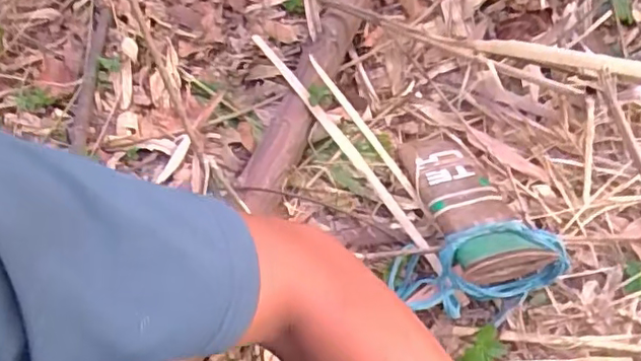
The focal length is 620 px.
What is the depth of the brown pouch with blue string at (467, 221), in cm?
74.9
